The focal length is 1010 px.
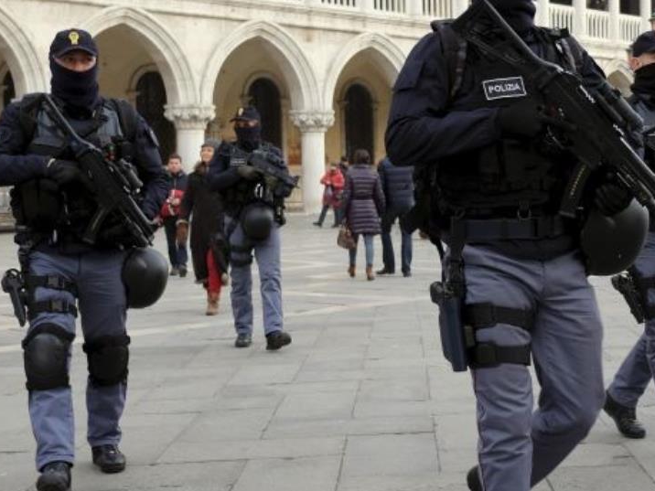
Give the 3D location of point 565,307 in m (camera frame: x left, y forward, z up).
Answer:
(-0.72, 3.06, -0.19)

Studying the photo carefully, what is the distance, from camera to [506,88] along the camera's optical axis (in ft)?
9.91

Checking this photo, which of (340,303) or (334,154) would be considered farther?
(334,154)

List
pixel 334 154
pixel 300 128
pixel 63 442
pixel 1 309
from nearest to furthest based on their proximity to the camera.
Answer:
pixel 63 442 → pixel 1 309 → pixel 300 128 → pixel 334 154

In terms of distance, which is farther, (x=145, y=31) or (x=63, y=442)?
(x=145, y=31)

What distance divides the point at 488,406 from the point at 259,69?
26487mm

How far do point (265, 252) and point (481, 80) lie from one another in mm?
4445

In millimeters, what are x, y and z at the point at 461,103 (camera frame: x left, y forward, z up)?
(-408, 3082, 431)

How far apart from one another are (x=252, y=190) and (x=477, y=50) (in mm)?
4449

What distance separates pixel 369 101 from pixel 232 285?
24819mm

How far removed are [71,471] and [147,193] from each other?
1262 mm

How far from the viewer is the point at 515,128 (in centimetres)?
288

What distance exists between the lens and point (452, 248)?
311 cm

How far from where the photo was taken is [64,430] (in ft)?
13.1

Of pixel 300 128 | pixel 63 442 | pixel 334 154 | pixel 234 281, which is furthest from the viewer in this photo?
pixel 334 154

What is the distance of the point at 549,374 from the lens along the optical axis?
3052 millimetres

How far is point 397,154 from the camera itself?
3.05 m

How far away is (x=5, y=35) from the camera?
65.6 ft

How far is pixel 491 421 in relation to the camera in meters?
2.93

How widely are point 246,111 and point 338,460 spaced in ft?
12.5

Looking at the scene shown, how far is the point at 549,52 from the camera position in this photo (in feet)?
10.5

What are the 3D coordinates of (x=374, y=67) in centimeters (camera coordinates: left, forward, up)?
(-142, 3052, 537)
